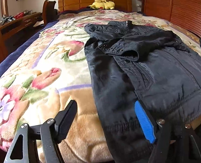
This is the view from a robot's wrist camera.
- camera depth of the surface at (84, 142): 111 mm.
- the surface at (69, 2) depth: 1277 mm.
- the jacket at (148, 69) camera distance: 200 mm.
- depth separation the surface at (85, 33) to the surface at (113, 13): 743 mm.
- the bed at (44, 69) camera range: 250 mm.
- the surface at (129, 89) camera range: 152 mm.
